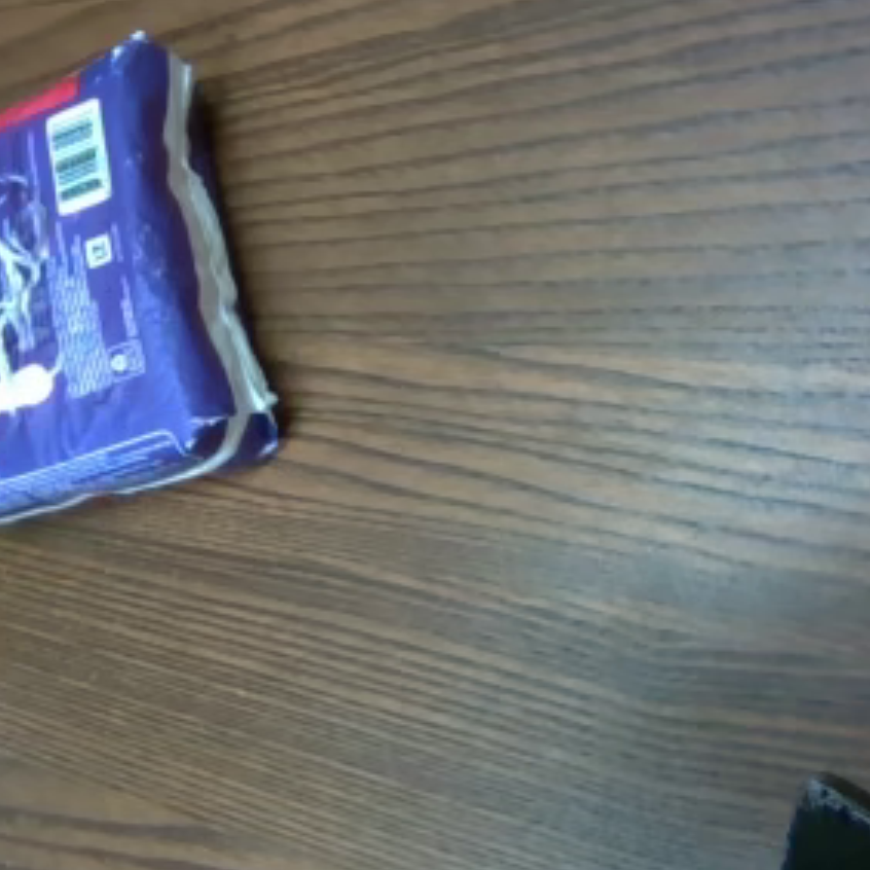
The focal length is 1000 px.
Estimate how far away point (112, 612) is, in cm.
35.3
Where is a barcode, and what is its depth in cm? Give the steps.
Pixel: (78, 161)
Edge pixels: (71, 108), (86, 209)
Size in pixels = sqrt((86 - 71)**2 + (209 - 108)**2) = 102 px
Physical size ~ 3.2 cm
Distance = focal length * physical size / size in pixels = 1000 * 3.2 / 102 = 31.4 cm
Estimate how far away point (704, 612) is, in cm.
26.3
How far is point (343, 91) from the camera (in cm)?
32.2
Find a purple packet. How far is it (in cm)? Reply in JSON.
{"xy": [66, 359], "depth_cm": 29.4}
